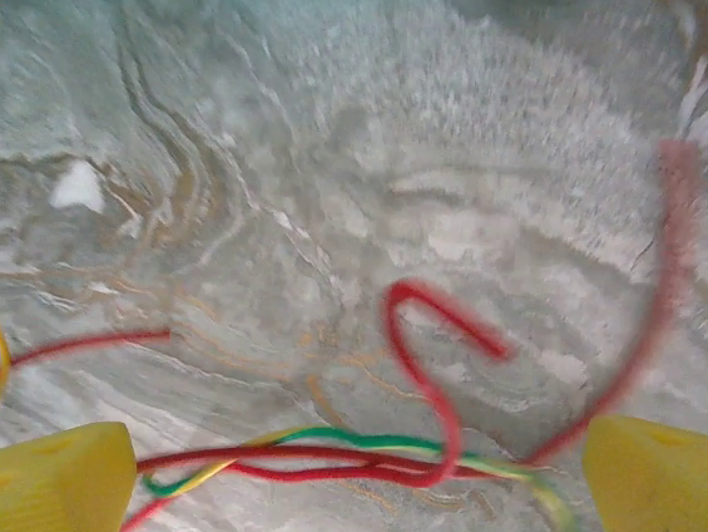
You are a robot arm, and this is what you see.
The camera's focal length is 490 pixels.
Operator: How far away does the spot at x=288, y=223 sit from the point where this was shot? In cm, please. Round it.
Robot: 15 centimeters
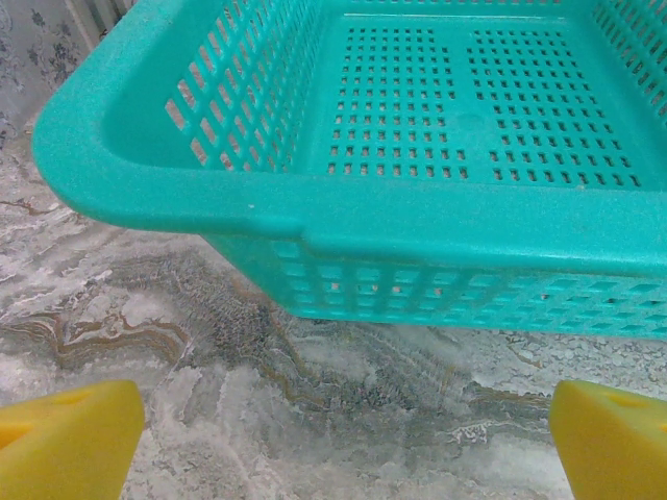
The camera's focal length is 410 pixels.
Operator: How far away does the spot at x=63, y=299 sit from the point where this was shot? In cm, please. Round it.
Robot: 18 centimeters
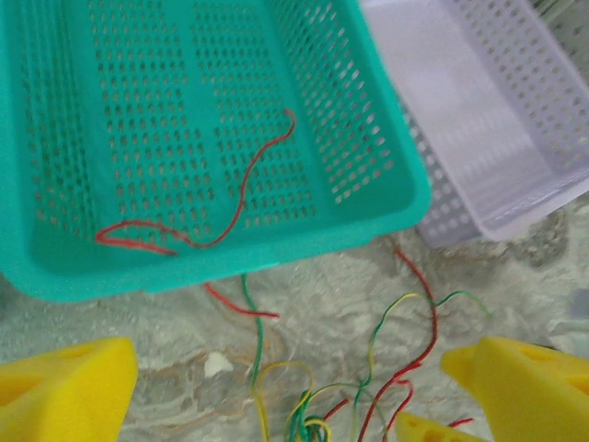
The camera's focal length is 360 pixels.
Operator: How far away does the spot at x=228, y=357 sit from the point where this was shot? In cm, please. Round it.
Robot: 28 centimeters
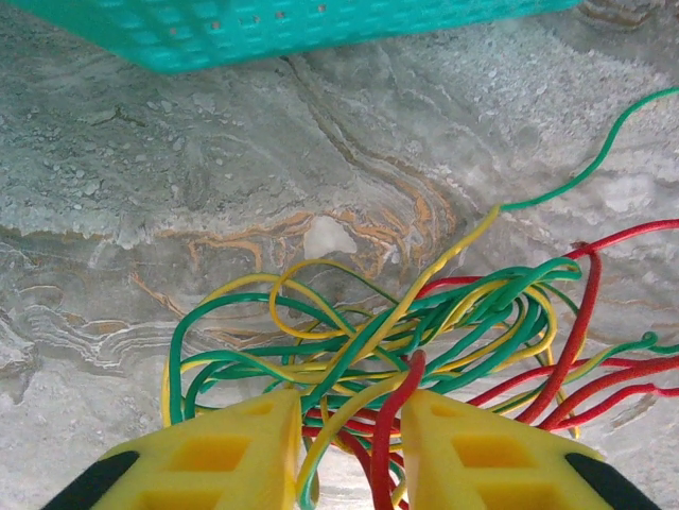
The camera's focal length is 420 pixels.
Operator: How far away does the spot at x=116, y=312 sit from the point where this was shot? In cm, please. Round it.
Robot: 16 centimeters
